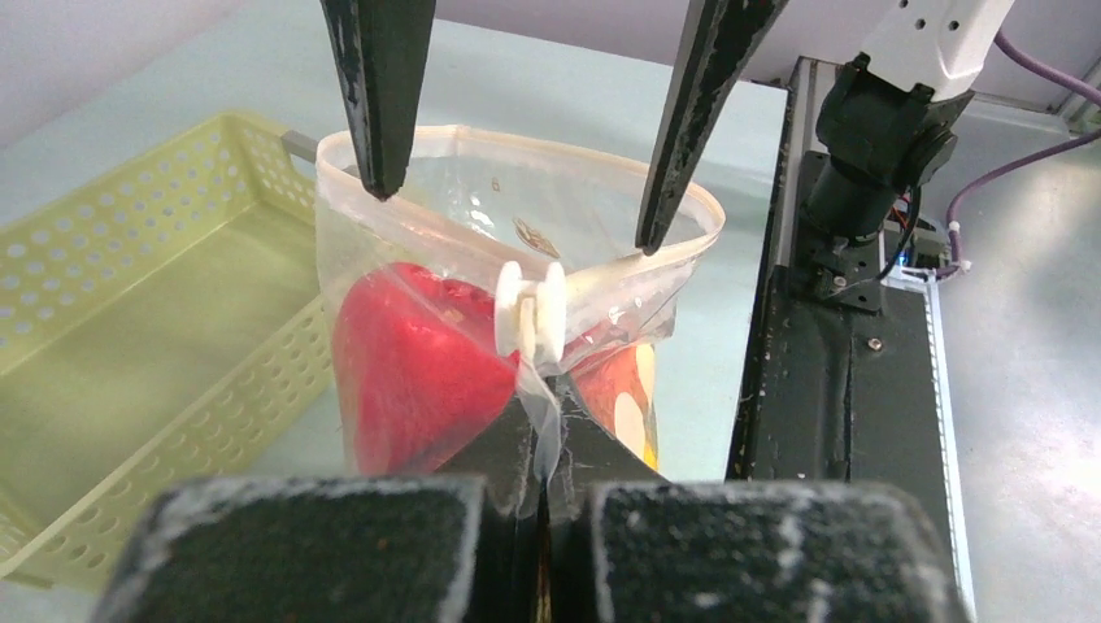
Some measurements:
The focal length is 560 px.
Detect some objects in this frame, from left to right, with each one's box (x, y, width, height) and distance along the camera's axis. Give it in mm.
yellow plastic basket: [0, 113, 331, 476], 406 mm
red object: [332, 262, 185, 213], 168 mm

